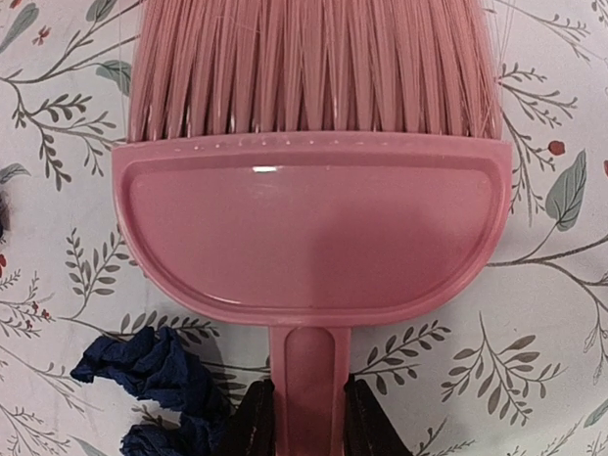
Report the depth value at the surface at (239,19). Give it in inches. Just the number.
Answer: 3.5
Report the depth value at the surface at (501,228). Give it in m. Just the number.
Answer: 0.083
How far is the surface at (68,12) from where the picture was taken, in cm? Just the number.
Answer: 10.0
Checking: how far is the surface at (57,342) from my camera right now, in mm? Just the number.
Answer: 99
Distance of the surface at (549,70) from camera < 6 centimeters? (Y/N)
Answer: N.
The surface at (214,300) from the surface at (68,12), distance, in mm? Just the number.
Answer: 140
